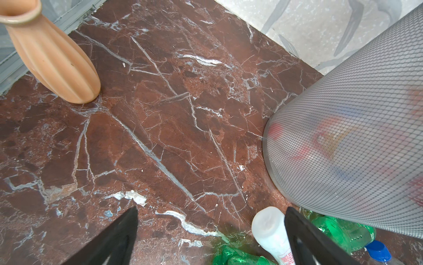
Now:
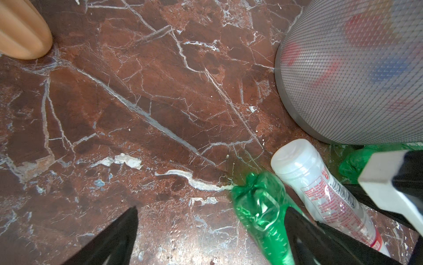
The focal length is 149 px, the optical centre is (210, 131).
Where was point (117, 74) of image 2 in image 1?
[142, 124]
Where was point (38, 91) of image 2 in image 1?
[78, 128]
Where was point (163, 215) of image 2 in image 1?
[155, 251]
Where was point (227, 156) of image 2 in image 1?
[216, 205]
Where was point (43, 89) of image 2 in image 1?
[83, 127]
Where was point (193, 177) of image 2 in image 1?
[185, 220]
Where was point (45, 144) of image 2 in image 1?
[72, 173]
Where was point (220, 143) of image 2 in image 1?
[212, 193]
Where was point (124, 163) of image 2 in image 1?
[132, 199]
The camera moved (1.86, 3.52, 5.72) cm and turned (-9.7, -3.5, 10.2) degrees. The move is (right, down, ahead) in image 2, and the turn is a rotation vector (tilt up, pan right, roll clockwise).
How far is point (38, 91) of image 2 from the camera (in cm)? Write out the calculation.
Same point in image 1: (78, 128)
Lens distortion: small
With the camera's turn undone = (78, 128) rotated by (9.7, 3.5, -10.2) degrees = (92, 125)
Shift in x = 92 − 38 = 54 px
Pixels from centre = 92 − 210 = -118 px
Depth = (focal length × move right − pixels from centre × move ahead) / shift = (149 × 1.86 − (-118) × 5.72) / 54 = (277.14 − (-674.96)) / 54 = 952.1 / 54 = 17.6 cm
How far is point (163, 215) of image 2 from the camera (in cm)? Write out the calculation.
Same point in image 1: (155, 251)
Lens distortion: small, but non-square pixels can throw off triangulation
Depth ≈ 17.8 cm
